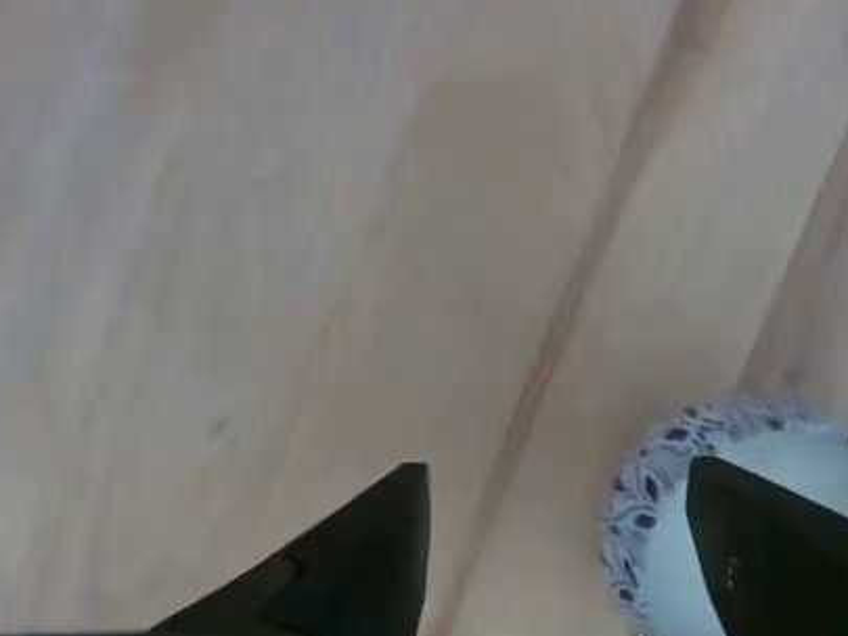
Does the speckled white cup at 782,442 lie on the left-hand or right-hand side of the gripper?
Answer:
right
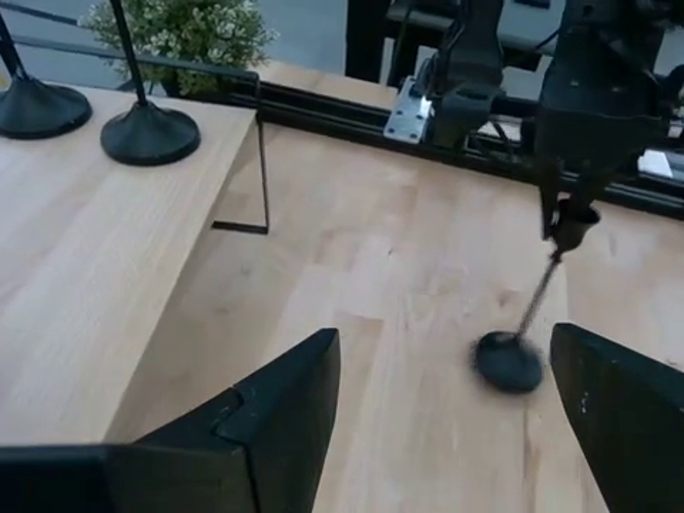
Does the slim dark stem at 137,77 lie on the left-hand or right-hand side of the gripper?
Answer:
left
